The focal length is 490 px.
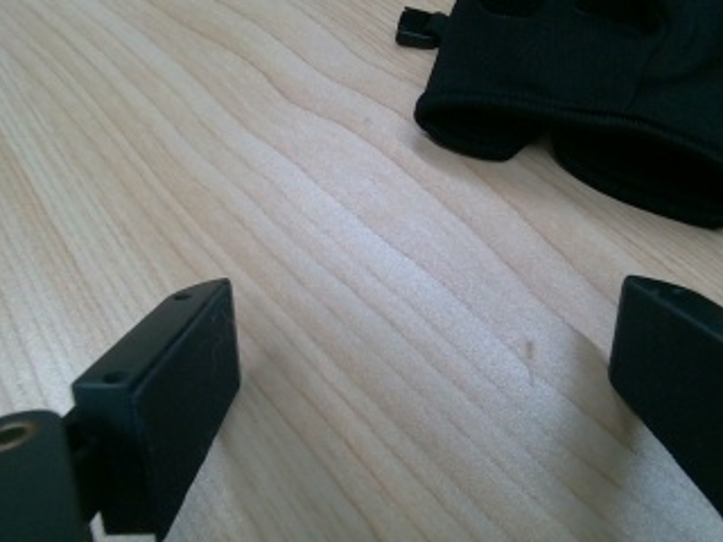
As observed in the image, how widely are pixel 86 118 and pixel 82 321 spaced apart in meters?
0.07

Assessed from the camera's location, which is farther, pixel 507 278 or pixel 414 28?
pixel 414 28

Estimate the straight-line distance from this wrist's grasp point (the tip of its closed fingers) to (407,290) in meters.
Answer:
0.003

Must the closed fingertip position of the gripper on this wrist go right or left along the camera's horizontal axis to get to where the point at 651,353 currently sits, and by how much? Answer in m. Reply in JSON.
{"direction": "right", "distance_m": 0.033}

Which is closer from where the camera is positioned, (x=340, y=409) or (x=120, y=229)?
(x=340, y=409)

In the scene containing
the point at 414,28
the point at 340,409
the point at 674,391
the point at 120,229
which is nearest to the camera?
the point at 674,391

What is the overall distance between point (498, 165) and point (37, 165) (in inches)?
4.85

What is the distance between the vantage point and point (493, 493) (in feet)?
0.30

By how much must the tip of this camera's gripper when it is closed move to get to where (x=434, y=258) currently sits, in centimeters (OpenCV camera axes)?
(0.4, -0.9, 0.5)

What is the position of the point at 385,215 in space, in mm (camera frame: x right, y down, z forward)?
(6, -14, 123)

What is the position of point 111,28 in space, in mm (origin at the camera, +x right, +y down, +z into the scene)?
(-81, -79, 162)

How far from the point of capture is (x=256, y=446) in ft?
0.32

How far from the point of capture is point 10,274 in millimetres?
118

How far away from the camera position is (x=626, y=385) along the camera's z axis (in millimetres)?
92

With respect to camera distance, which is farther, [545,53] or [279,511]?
[545,53]

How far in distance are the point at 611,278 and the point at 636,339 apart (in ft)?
0.12

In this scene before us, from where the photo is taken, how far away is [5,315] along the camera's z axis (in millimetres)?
113

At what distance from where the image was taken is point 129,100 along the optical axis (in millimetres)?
145

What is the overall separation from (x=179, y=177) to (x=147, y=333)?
0.07 metres

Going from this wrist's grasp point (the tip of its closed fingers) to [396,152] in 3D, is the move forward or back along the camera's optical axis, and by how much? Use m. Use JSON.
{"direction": "forward", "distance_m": 0.021}

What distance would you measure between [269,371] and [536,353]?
0.06 meters

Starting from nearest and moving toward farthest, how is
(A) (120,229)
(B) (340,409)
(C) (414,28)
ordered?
(B) (340,409) → (A) (120,229) → (C) (414,28)

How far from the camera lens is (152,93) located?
5.76 inches

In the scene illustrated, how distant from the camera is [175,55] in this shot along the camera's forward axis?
0.508 feet

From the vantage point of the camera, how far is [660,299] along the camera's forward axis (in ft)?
0.25

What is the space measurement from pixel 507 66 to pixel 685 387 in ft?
0.30

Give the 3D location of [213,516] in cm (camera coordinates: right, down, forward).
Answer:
(-2.7, 4.5, 9.1)
